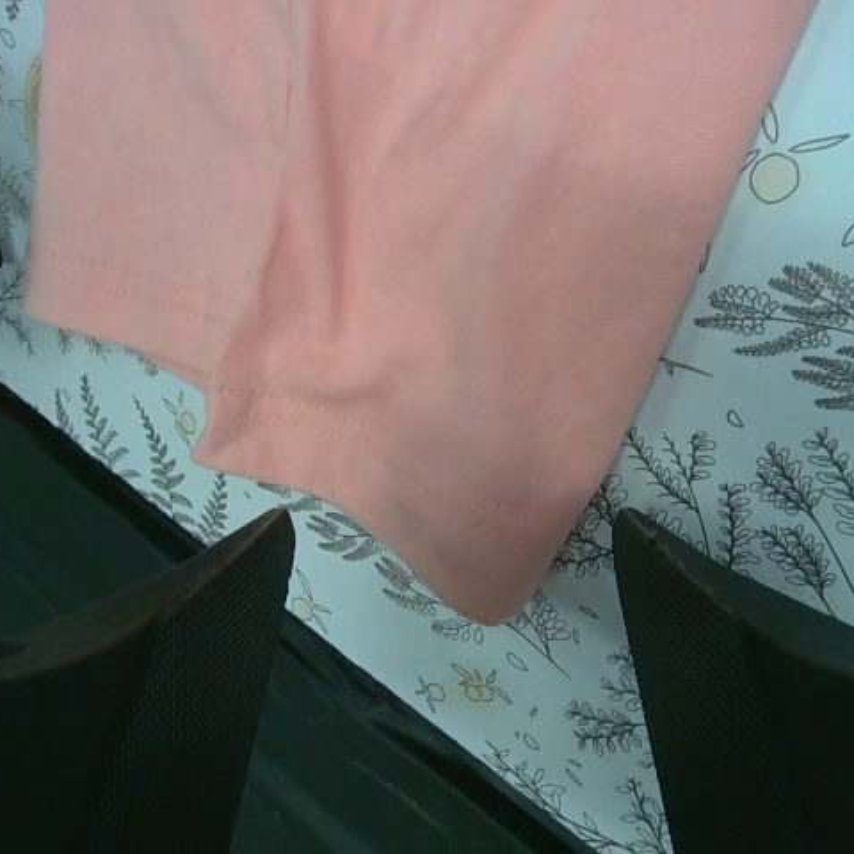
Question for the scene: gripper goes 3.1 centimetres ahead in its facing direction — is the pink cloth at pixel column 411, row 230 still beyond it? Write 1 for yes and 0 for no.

1

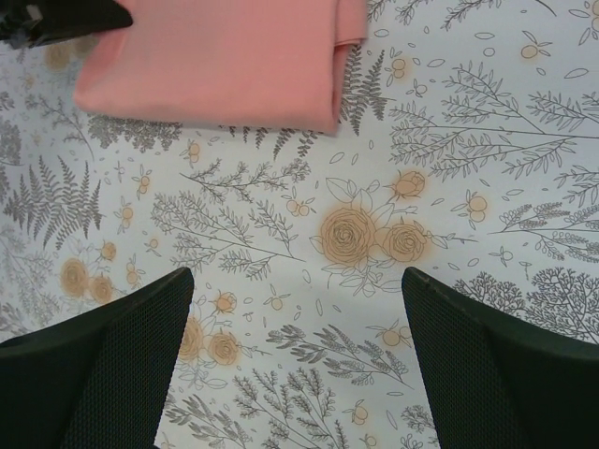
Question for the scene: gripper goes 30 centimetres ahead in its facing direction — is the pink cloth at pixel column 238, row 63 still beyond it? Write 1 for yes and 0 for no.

0

